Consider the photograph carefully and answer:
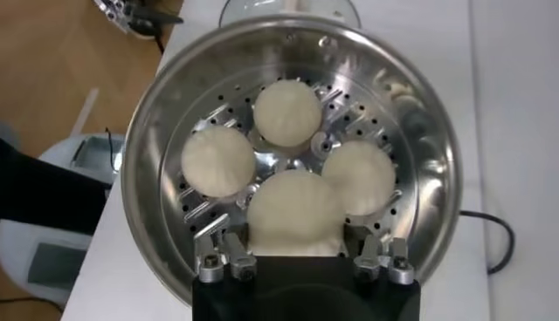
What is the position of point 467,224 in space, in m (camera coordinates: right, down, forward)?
(0.289, 0.098, 0.443)

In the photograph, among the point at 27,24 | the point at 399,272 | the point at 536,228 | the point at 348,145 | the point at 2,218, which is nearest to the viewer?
the point at 399,272

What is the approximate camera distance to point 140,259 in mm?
423

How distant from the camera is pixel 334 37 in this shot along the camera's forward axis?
0.31 metres

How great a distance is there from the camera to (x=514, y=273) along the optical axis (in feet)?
1.26

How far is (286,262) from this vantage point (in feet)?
0.52

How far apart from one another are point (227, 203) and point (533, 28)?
1.697 feet

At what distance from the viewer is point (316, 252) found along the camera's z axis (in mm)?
220

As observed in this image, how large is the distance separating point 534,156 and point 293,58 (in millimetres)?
357

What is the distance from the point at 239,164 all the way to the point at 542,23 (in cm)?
48.5

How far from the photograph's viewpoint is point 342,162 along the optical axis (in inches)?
10.99

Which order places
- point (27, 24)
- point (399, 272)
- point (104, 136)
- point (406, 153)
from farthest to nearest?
point (27, 24) > point (104, 136) > point (406, 153) > point (399, 272)

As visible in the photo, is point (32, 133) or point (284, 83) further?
point (32, 133)

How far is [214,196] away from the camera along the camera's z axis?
0.29 m

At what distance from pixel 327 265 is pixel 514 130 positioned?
44.9 cm

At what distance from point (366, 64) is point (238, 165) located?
0.592ft

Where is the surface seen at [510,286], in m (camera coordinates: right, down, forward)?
(0.310, 0.170, 0.386)

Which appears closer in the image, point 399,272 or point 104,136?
point 399,272

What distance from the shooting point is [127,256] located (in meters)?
0.42

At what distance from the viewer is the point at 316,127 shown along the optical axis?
31.6 cm

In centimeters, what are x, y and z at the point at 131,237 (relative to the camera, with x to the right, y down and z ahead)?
(-23.1, 11.6, 43.3)

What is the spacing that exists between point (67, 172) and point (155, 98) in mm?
742

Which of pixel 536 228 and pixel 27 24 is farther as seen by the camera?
pixel 27 24
